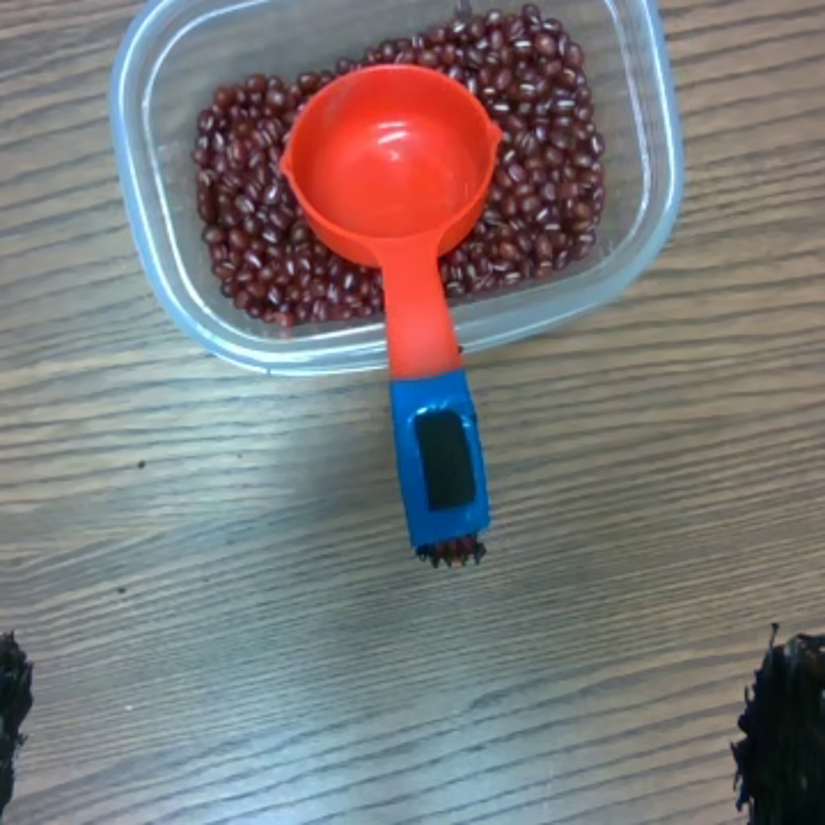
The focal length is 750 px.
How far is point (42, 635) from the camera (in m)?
0.29
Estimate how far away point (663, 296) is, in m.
0.29
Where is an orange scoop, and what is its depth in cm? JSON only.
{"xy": [393, 138], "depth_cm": 24.7}
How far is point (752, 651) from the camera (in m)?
0.31
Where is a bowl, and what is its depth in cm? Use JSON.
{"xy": [200, 44], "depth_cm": 21.9}
